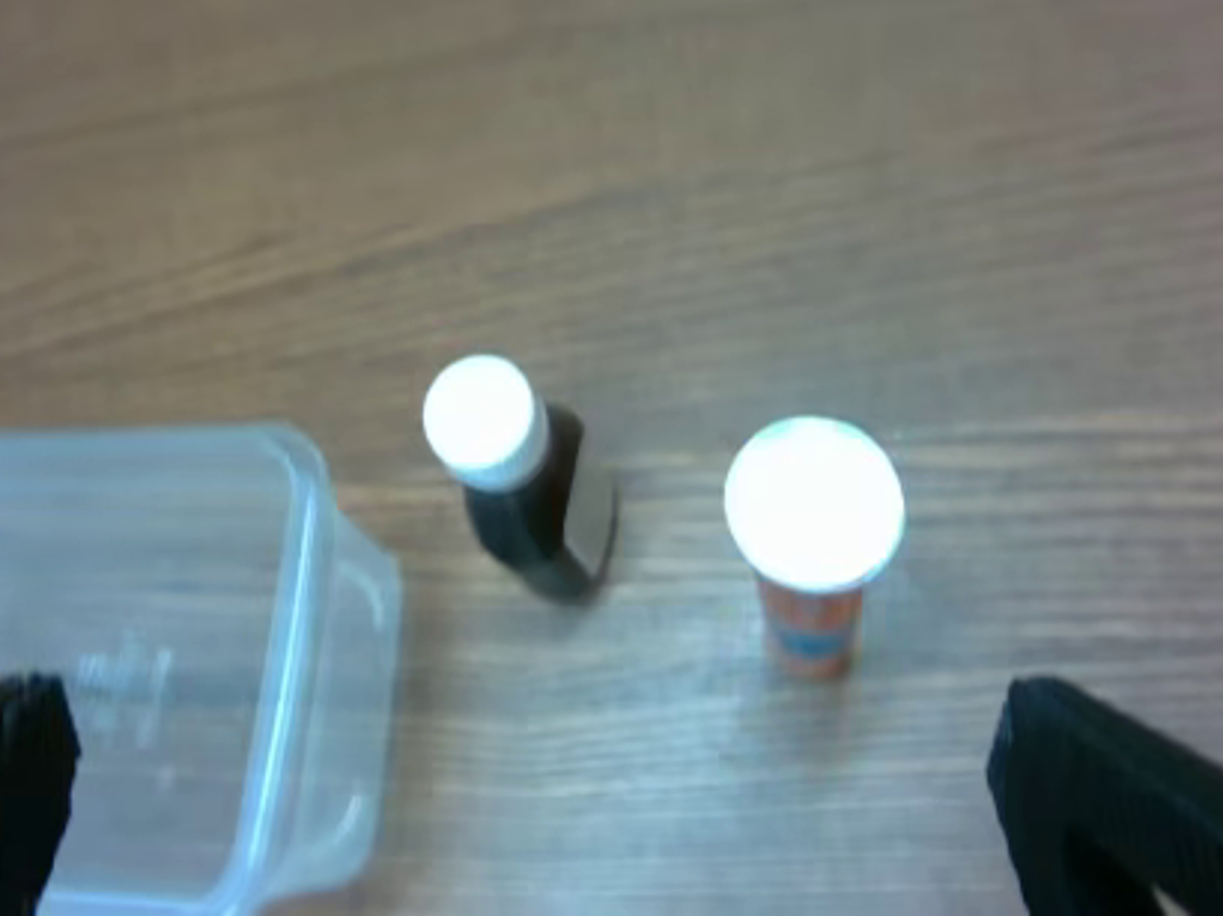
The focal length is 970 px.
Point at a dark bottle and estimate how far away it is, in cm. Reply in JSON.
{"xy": [505, 437], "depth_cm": 24.7}
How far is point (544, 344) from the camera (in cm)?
38.4
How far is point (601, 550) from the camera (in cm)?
32.8
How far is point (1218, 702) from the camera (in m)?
0.28
